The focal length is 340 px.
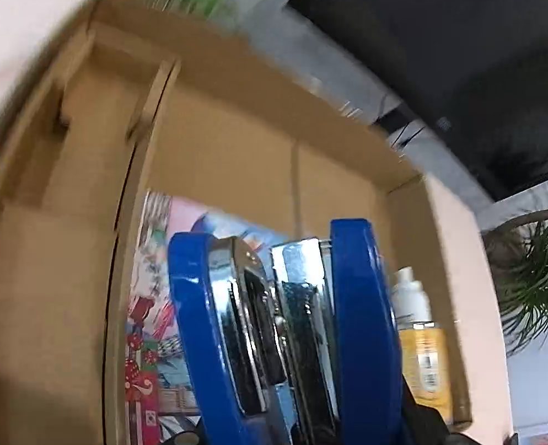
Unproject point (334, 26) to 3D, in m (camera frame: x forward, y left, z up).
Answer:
(0.634, -0.111, 0.429)

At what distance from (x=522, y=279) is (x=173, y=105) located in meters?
1.298

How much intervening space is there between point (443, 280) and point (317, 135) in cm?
22.6

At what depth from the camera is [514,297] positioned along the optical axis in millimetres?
1028

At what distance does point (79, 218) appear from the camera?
0.159 metres

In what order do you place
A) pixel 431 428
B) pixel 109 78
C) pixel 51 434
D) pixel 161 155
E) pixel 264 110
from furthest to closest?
pixel 264 110 → pixel 161 155 → pixel 109 78 → pixel 51 434 → pixel 431 428

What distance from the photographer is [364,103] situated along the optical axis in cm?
107.6

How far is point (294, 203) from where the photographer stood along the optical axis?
0.332 m

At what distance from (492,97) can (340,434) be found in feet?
3.113

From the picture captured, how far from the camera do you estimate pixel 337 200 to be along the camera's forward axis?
379 mm

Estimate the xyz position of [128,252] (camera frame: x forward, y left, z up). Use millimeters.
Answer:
(155, 72, -12)

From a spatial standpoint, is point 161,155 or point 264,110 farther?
point 264,110

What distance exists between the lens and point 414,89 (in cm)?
75.6

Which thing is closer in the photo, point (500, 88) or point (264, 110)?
point (264, 110)

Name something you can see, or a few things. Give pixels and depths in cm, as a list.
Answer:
- open cardboard box (236,141): 31.7 cm
- black screen (484,42): 60.2 cm
- blue stapler (363,346): 7.7 cm

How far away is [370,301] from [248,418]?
0.041 meters

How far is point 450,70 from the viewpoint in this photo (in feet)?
2.260

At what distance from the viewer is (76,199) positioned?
16.3 centimetres
